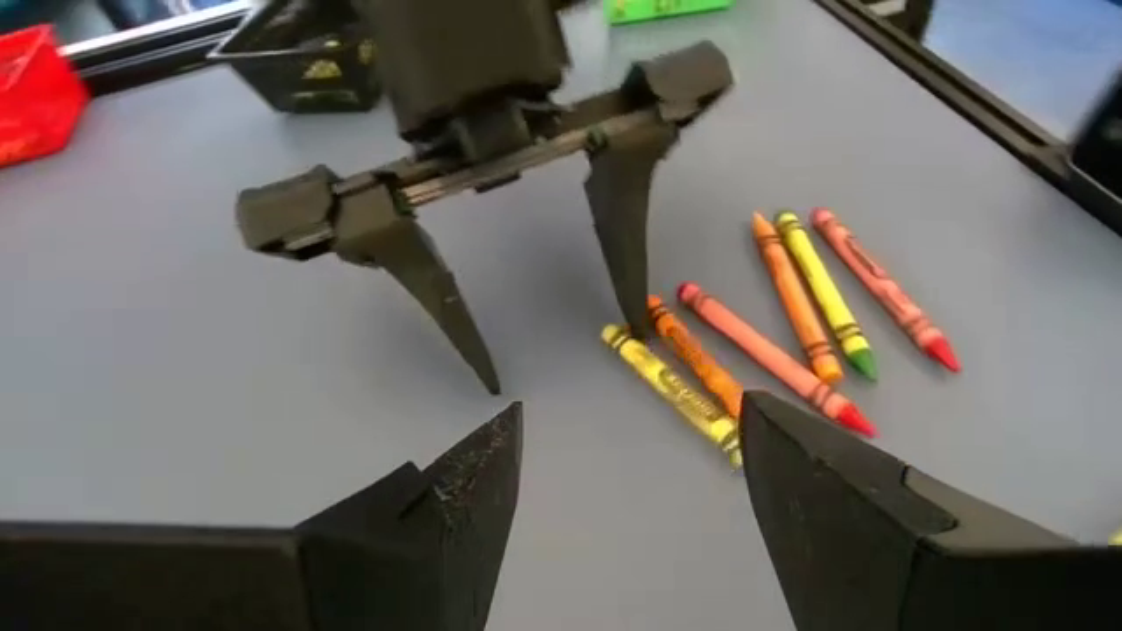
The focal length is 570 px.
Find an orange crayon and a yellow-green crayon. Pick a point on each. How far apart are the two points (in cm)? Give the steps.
Orange crayon: at (831, 404), depth ≈ 19.2 cm
Yellow-green crayon: at (796, 239), depth ≈ 24.2 cm
Gap in the image plane ≈ 6.4 cm
Depth gap = 24.2 - 19.2 = 5.0 cm
Straight-line distance = √(gap in the image plane² + depth gap²) = √(6.4² + 5.0²) = 8.1 cm
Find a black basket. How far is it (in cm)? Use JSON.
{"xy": [302, 53], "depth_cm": 36.9}
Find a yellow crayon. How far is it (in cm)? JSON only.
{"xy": [710, 421], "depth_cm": 19.9}
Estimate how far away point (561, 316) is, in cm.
25.0
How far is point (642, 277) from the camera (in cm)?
22.4
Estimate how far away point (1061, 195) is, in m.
0.246
